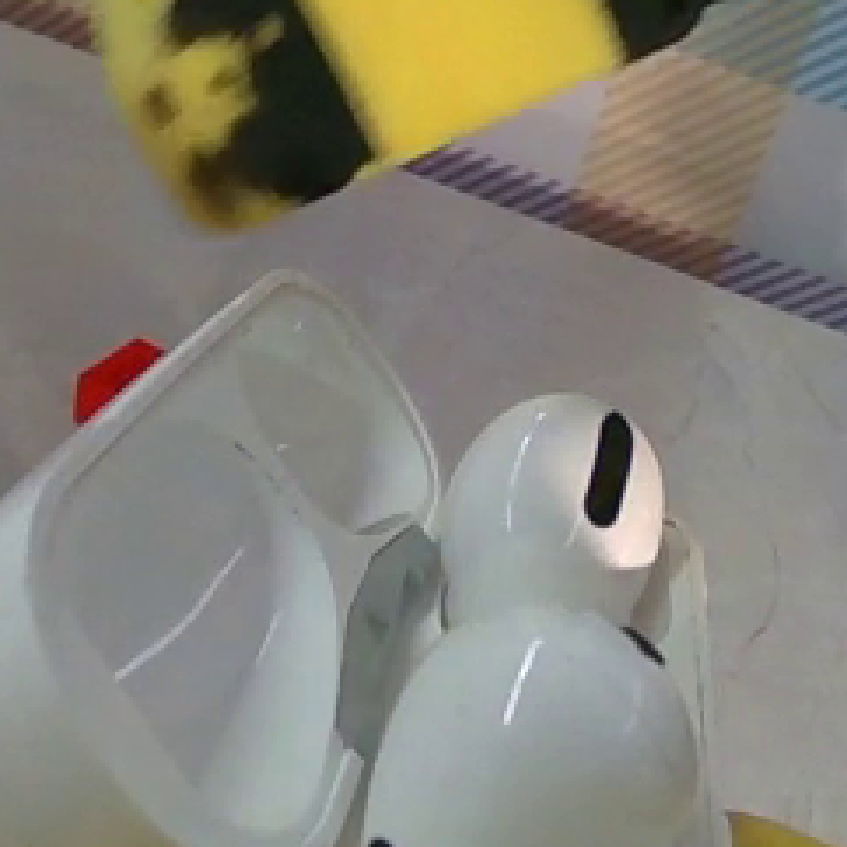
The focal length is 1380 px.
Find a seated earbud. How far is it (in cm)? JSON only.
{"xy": [533, 782], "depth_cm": 6.0}
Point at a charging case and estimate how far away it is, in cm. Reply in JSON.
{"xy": [176, 635], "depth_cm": 6.3}
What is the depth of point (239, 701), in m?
0.065
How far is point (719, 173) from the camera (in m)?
0.715
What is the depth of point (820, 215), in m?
0.711
